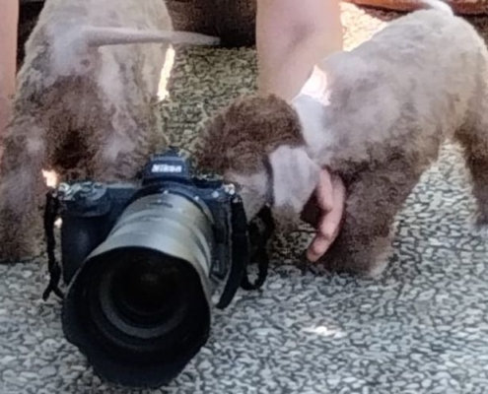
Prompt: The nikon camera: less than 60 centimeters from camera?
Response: no

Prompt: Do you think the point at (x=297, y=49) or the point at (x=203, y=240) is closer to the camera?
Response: The point at (x=203, y=240) is closest.

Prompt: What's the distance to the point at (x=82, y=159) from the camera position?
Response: 129 centimeters or so.

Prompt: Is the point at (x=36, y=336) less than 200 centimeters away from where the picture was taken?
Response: yes

